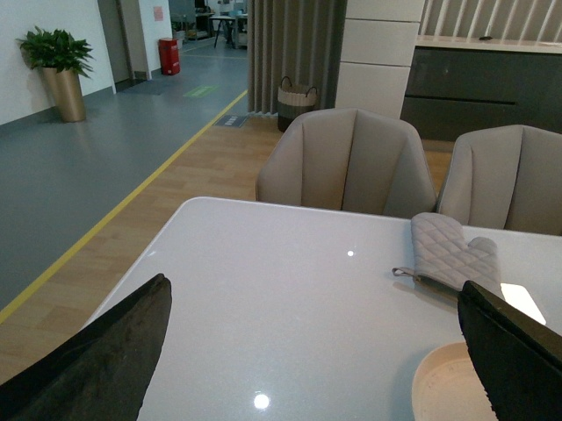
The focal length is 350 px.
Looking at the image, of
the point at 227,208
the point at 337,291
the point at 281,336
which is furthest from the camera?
the point at 227,208

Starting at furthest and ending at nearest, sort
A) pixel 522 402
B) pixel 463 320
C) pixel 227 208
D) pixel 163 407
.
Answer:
pixel 227 208 > pixel 163 407 > pixel 463 320 > pixel 522 402

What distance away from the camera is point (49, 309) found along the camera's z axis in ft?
4.780

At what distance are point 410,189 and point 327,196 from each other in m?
0.233

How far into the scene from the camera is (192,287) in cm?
60.1

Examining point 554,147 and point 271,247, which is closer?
point 271,247

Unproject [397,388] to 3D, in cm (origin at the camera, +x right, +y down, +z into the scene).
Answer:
(14.8, 22.0, 44.0)

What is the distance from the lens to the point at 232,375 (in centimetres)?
45.4

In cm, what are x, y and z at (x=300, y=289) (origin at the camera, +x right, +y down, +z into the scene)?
(3.5, 12.8, 60.2)

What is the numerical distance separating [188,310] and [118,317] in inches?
19.86

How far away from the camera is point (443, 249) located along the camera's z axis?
65.7cm

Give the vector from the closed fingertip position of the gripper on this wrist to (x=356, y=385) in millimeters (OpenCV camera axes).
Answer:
(88, 196, 343)

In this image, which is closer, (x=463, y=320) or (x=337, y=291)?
(x=463, y=320)

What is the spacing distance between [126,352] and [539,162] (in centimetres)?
107.1

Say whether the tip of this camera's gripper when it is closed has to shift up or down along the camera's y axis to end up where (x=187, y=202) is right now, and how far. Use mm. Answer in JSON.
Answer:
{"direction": "up", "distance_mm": 53}

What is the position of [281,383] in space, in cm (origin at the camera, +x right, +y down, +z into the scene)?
(0.1, 21.6, 44.5)

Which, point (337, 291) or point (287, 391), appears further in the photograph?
point (337, 291)

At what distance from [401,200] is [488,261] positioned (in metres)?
0.321

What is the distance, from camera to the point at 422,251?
65.0 cm

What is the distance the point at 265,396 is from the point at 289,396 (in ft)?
0.096

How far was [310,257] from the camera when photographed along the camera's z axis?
682mm

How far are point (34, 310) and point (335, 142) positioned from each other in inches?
55.28

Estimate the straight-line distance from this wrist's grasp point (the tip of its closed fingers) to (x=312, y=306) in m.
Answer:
0.484

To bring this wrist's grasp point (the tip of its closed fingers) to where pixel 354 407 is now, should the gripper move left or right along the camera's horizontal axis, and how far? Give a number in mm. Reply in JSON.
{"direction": "right", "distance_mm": 80}

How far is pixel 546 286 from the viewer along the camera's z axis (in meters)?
0.618

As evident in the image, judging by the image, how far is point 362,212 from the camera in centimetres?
100.8

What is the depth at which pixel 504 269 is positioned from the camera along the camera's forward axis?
65.7cm
